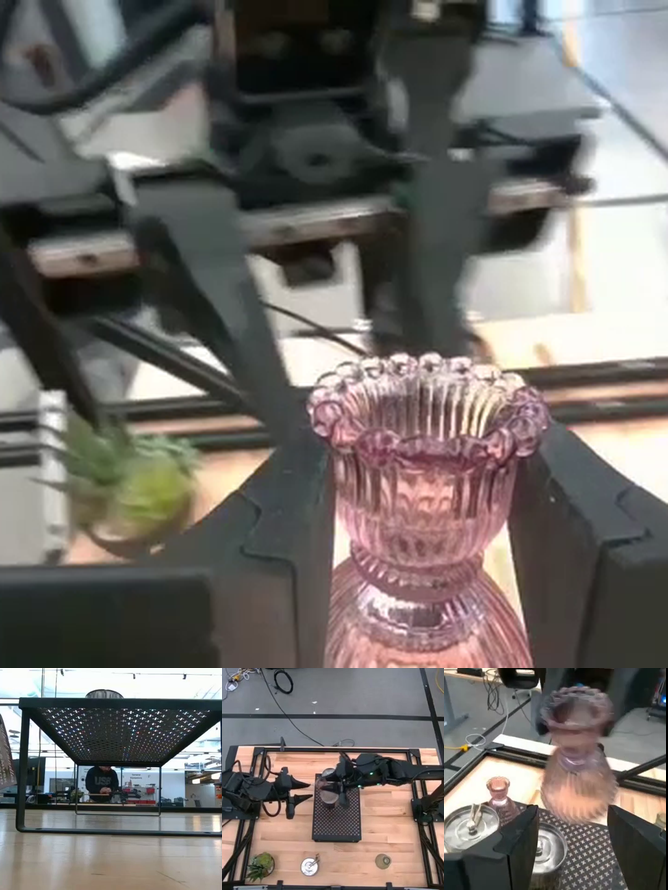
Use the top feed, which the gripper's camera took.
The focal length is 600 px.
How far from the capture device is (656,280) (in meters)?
2.249

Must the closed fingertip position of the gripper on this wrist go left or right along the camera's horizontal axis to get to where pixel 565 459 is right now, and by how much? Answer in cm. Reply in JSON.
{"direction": "right", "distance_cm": 1.8}

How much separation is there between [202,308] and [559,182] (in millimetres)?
128

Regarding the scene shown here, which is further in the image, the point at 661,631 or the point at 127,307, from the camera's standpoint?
the point at 127,307

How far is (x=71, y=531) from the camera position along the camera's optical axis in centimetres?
58.2

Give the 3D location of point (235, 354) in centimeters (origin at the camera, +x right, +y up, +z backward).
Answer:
(-2.7, -0.5, -16.4)

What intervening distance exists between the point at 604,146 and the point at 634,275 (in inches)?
50.94

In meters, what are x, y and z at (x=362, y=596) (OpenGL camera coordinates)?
(0.005, -0.049, -0.112)

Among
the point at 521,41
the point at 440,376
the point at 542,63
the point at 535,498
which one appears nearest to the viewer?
the point at 535,498

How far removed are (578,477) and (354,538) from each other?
45mm

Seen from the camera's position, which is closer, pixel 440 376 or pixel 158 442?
pixel 440 376

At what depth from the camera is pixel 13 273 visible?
0.518 meters

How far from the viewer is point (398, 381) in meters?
0.111

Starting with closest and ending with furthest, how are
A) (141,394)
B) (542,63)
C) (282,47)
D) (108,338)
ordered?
(282,47)
(108,338)
(141,394)
(542,63)

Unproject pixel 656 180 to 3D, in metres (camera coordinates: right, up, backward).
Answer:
(1.568, 0.745, -2.858)

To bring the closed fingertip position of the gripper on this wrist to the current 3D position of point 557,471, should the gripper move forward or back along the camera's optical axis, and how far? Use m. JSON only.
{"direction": "back", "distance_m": 0.031}

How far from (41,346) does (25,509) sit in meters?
1.361

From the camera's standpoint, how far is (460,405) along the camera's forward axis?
0.106 meters

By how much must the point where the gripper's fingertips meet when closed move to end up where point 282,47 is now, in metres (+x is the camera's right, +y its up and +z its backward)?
(-0.029, 0.101, -0.063)

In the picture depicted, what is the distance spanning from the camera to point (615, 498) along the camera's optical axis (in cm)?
7.1

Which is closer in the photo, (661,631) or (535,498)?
(661,631)

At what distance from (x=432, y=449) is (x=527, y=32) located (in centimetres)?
144.8

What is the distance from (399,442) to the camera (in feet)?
0.299

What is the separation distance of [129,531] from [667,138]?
3.593 meters

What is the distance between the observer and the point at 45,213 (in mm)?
173

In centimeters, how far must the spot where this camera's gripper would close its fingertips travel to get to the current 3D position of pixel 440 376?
1.3

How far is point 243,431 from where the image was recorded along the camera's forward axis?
65.4 centimetres
